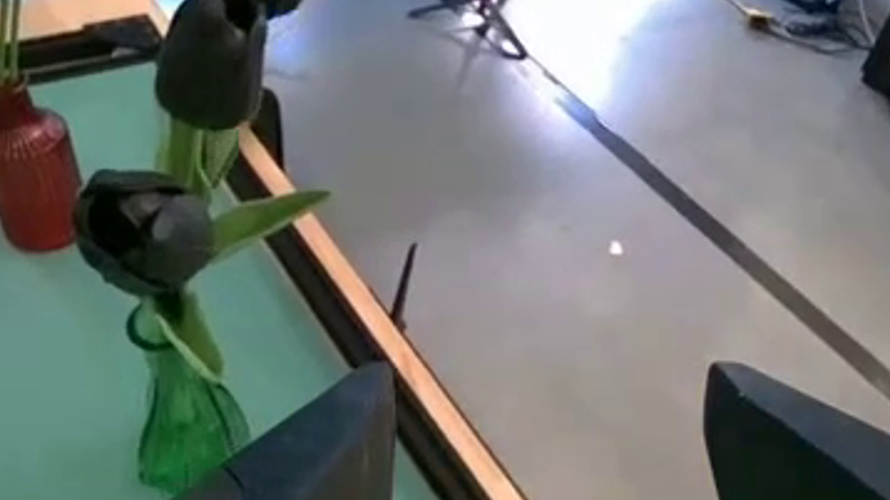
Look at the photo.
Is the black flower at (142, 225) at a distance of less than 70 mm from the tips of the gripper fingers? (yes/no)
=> No.
